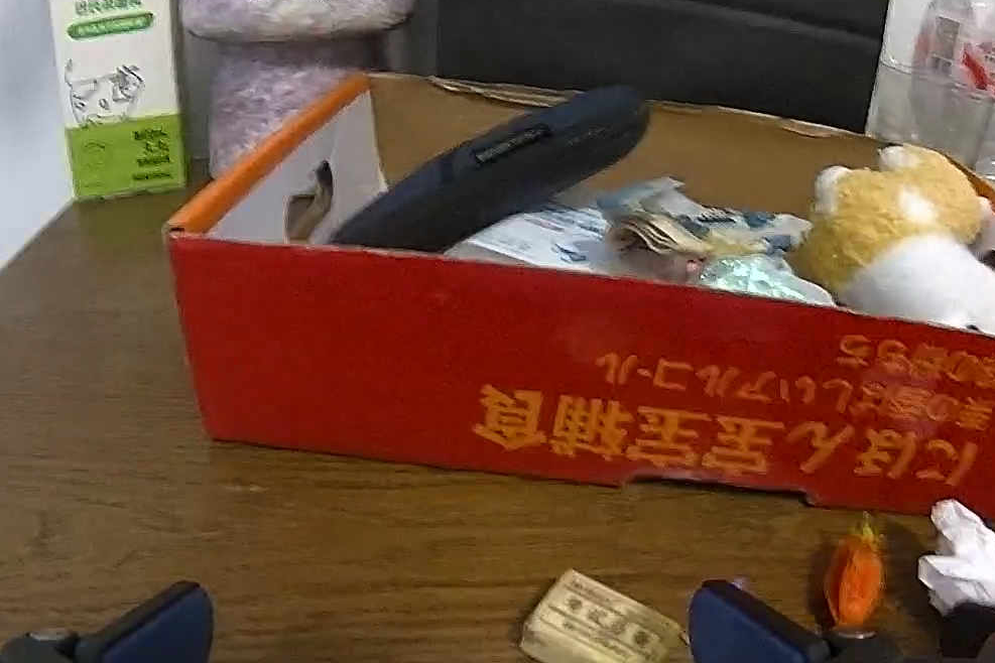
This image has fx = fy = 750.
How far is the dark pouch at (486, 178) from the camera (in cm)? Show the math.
Physical span ≈ 3.3 cm
Edge pixels: (467, 140), (506, 218)
Apparent span = √((506 - 467)² + (218 - 140)²) = 87 px
Depth = focal length · physical span / apparent span = 750 · 3.3 / 87 = 28.4 cm
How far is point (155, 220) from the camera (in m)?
0.387
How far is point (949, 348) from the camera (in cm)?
17.0
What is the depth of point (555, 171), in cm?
26.1
